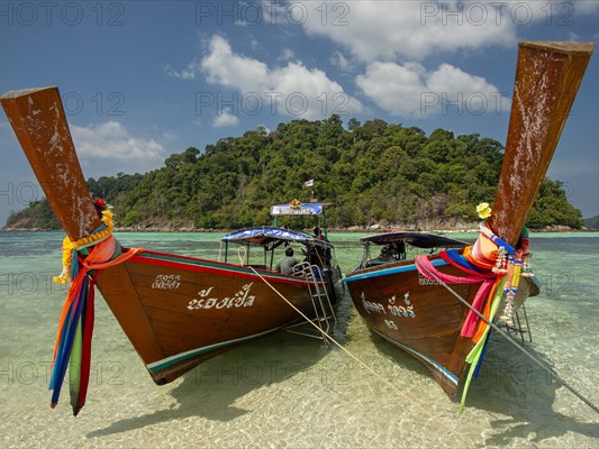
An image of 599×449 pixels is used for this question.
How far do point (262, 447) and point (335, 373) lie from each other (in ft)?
7.05

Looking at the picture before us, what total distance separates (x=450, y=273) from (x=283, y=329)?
415 cm

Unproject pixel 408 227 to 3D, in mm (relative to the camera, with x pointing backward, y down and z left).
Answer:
(-62636, 521, -19241)

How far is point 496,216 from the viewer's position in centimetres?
355

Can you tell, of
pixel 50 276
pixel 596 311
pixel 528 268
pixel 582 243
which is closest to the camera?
pixel 528 268

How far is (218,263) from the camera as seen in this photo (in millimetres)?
5079

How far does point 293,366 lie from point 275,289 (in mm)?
1412

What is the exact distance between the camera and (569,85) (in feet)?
8.51

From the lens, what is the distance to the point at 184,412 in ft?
15.9

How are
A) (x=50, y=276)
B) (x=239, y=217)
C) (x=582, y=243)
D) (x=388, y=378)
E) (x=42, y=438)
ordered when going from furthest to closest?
(x=239, y=217), (x=582, y=243), (x=50, y=276), (x=388, y=378), (x=42, y=438)

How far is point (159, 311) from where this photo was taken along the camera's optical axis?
463 cm

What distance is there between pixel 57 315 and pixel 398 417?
9.42 m

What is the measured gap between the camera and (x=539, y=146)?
2.89 metres

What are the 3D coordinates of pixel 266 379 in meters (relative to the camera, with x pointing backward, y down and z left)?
(-5.76, 2.51, 0.52)

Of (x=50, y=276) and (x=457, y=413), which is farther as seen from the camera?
(x=50, y=276)

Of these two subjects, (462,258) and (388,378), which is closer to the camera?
(462,258)

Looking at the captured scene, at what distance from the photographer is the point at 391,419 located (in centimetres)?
458

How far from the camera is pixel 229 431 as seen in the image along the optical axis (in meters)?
4.40

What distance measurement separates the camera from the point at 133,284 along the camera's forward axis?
429 centimetres

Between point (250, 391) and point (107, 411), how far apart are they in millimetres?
1938

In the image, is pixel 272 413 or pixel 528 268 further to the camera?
pixel 272 413

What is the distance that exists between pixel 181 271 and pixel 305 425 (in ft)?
8.27

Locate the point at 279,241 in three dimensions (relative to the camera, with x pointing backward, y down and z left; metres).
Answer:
(-9.68, 0.48, 0.54)
